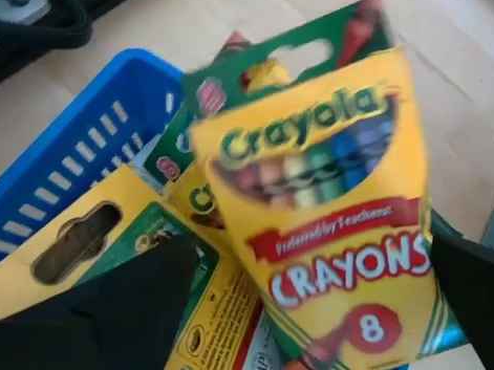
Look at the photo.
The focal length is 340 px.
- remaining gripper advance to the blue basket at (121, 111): 0.049 metres
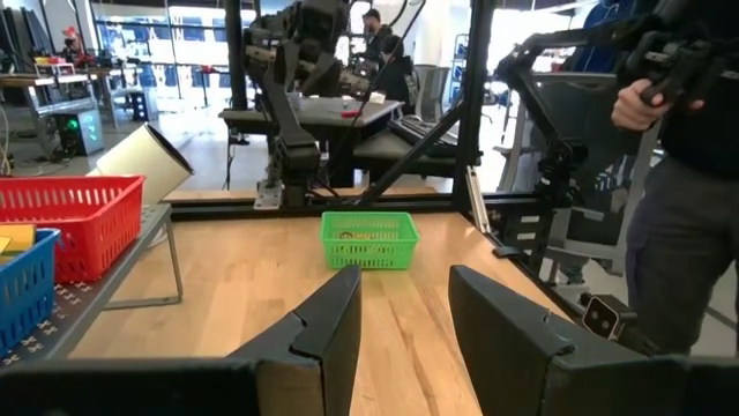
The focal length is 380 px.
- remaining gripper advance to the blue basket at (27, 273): 0.108 metres
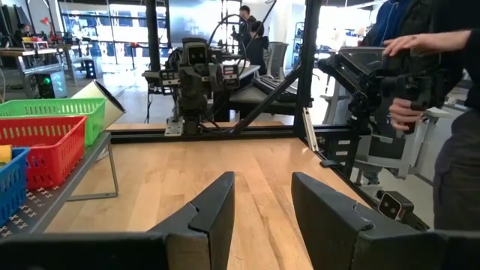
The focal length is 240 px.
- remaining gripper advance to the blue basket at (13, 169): 0.107 metres
